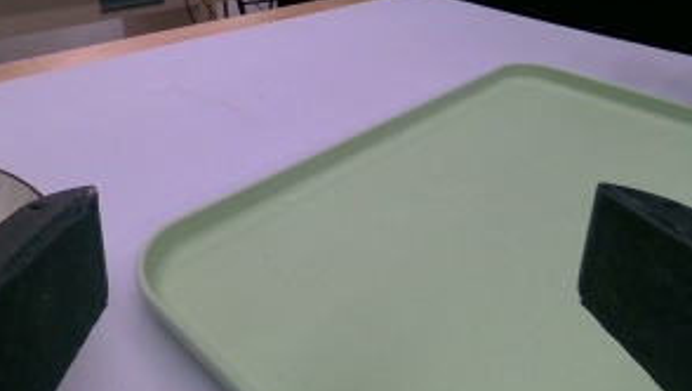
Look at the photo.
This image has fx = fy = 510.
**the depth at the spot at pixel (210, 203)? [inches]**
9.0 in

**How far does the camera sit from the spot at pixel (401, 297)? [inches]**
8.3 in

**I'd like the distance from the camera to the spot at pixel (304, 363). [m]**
0.179 m

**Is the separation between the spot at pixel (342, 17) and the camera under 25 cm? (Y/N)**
N

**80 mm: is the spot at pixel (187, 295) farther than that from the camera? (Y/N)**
Y

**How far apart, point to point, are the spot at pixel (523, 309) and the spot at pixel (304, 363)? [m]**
0.093 m

